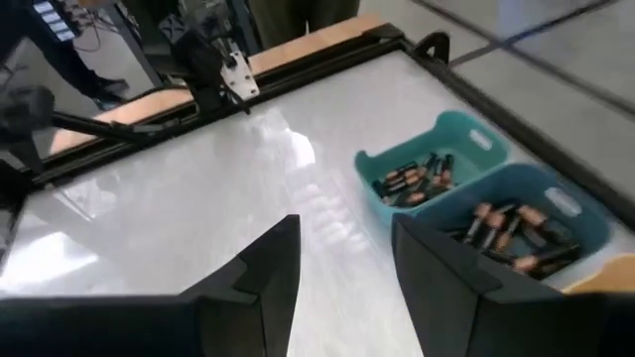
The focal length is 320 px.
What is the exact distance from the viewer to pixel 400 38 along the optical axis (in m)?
0.61

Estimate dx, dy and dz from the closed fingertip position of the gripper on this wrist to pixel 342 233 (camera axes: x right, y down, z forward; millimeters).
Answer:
(20, 49, 271)

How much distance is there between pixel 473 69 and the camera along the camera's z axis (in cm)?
186.6

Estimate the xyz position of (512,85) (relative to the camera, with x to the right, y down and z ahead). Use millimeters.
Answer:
(1046, -484, 1708)

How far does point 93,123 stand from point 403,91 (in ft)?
1.66

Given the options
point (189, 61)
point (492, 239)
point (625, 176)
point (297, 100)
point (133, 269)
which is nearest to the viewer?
point (492, 239)

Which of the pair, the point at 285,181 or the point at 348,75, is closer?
the point at 285,181

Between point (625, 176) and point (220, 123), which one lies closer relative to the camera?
point (220, 123)

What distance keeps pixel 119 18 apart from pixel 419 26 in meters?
1.90

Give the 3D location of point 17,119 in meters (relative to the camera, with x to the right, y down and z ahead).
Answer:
(-0.284, -0.054, 0.302)

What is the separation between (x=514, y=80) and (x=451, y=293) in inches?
80.42

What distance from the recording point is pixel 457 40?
6.900 feet

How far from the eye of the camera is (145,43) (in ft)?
1.57

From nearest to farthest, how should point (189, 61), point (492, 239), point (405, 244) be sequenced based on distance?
point (405, 244) < point (492, 239) < point (189, 61)

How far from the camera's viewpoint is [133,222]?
18.24 inches

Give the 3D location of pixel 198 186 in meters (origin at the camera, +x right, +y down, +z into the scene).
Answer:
(-0.177, 0.016, 0.482)

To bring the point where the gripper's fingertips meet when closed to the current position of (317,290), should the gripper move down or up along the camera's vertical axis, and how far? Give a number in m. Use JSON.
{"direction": "down", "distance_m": 0.103}

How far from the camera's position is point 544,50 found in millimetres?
1857

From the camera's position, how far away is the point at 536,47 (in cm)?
188.7

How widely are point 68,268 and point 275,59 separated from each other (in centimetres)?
50.4

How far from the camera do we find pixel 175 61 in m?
0.49

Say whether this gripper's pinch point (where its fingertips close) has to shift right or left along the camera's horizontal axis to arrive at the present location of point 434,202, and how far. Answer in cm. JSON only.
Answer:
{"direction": "right", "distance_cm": 10.3}

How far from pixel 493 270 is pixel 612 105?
1977 millimetres

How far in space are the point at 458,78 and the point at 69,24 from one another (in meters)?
1.92

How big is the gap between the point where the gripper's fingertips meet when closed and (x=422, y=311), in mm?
35

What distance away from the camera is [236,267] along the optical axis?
6.9 centimetres

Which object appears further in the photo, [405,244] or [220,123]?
[220,123]
